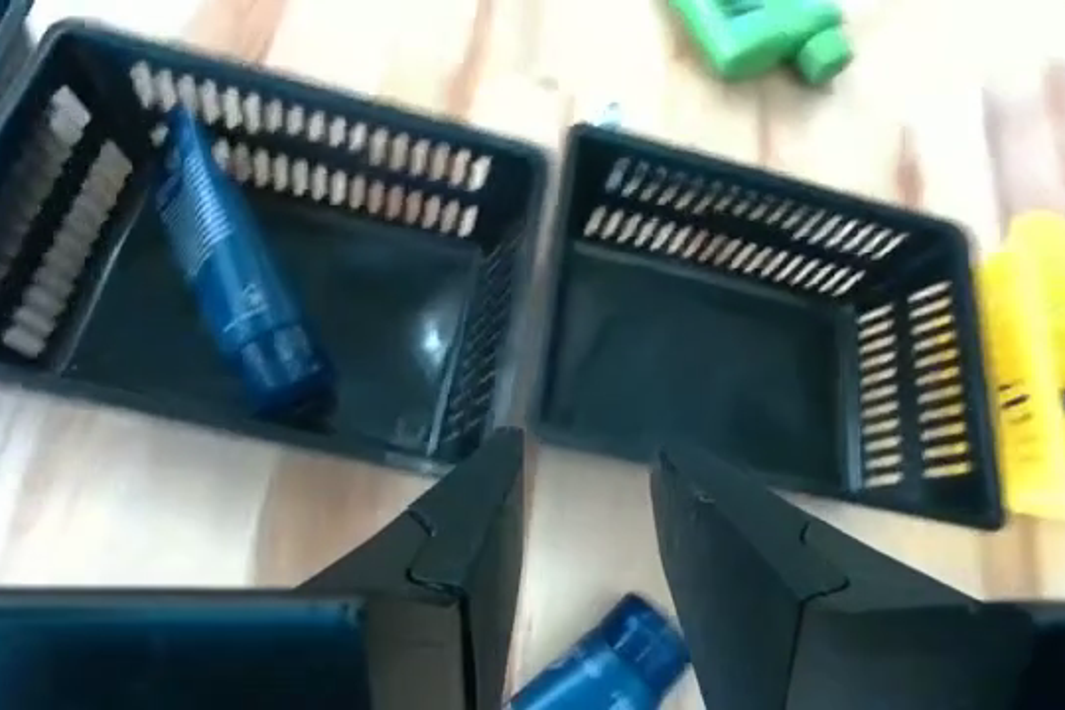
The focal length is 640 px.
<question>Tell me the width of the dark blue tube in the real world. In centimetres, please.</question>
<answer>2.8 centimeters</answer>
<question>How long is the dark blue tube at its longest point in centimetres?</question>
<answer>10.2 centimeters</answer>
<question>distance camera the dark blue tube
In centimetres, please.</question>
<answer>20.1 centimeters</answer>
